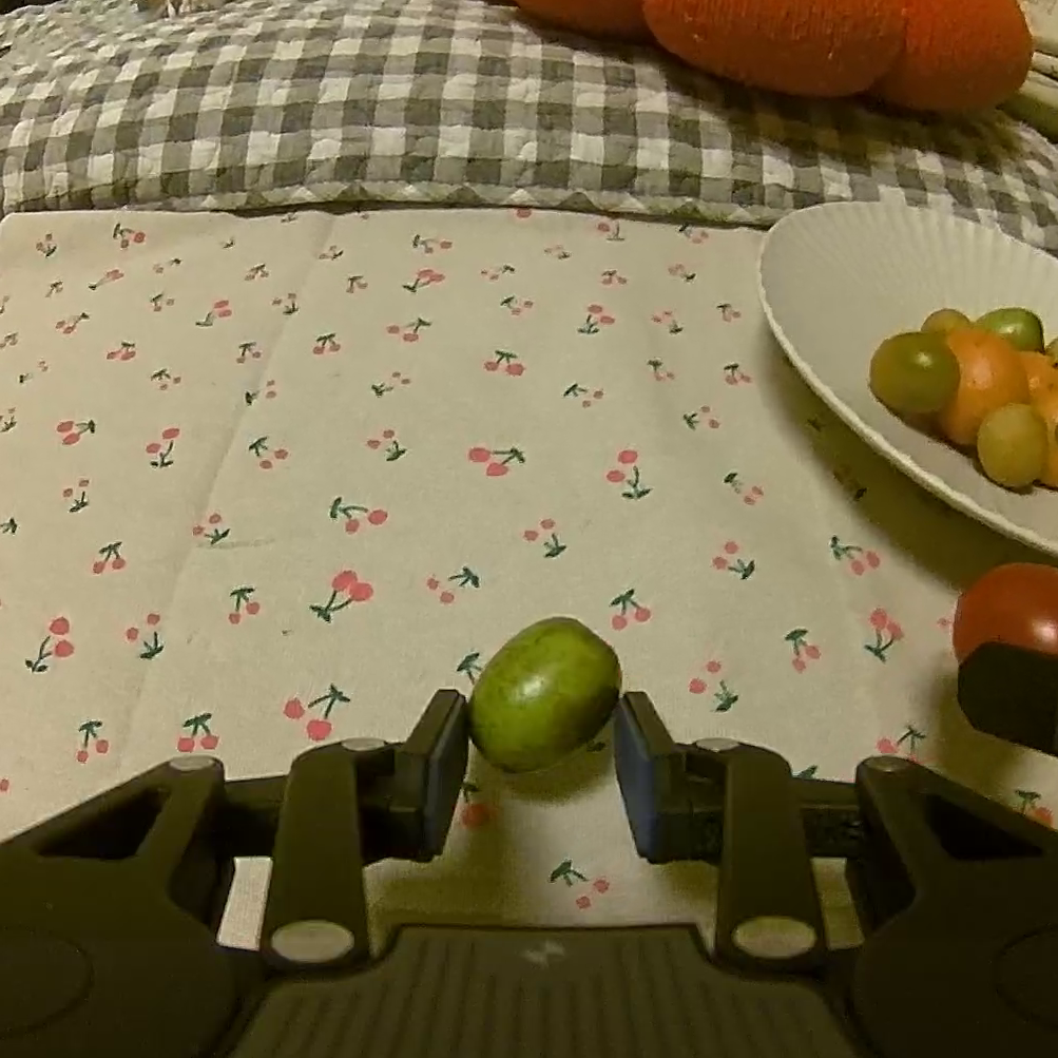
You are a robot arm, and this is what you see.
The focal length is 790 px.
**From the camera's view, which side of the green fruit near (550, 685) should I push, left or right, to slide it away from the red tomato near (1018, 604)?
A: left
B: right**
B

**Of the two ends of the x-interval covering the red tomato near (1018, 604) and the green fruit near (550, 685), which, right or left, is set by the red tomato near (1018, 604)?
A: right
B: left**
A

